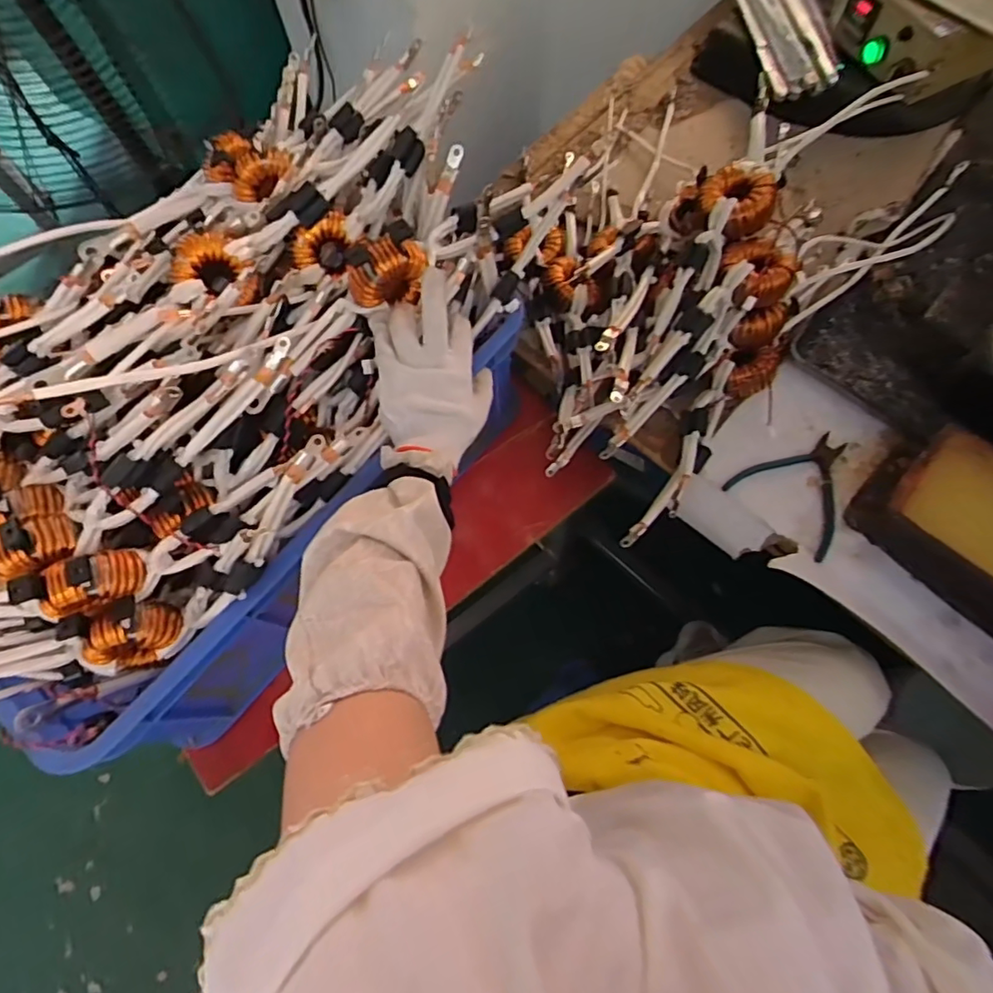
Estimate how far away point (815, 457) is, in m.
0.614
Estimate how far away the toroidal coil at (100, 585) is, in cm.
46.2
